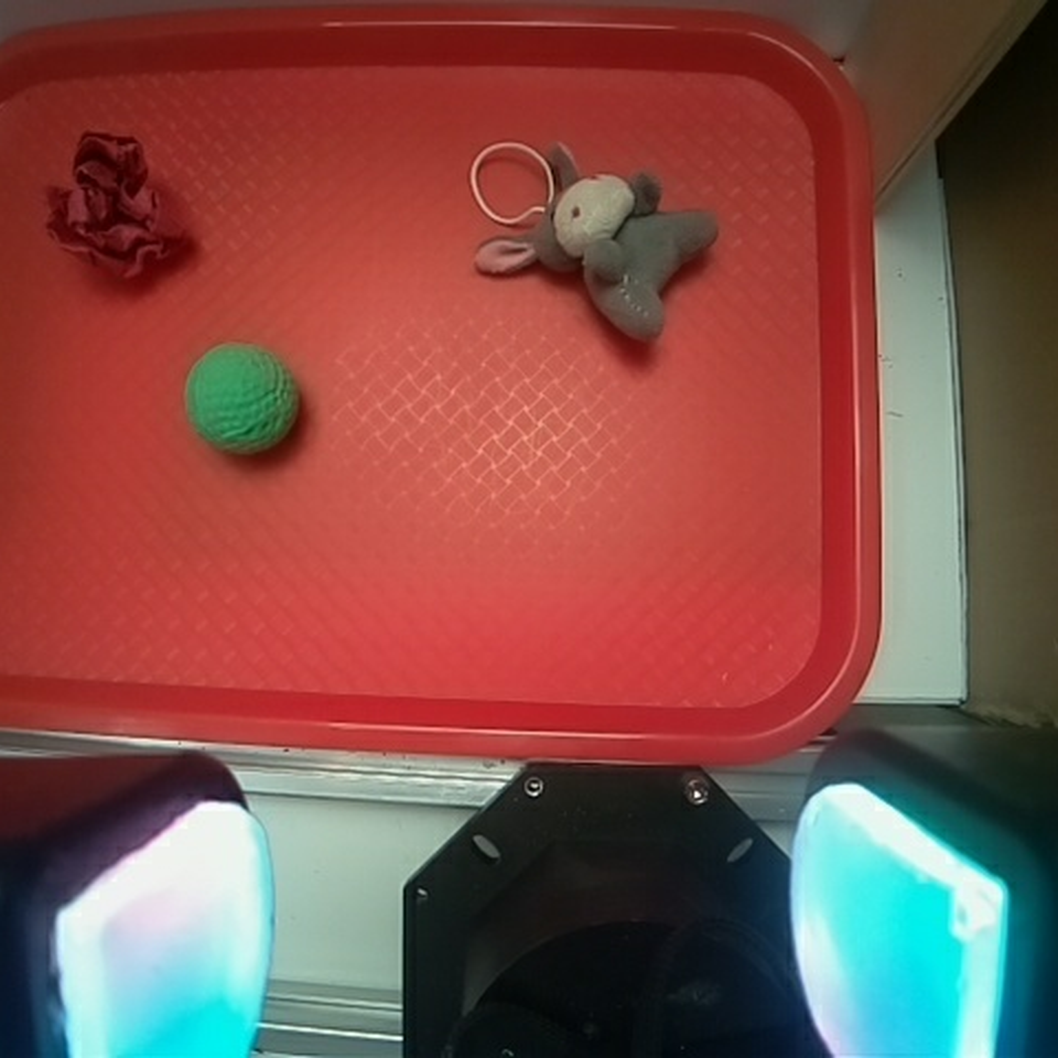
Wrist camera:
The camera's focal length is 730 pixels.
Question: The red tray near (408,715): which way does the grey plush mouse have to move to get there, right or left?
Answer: left

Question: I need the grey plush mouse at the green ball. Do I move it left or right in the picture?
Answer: left

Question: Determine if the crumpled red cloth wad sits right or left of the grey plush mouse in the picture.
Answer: left

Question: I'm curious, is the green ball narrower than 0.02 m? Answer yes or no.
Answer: no

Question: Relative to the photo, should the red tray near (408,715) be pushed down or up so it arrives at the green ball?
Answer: up

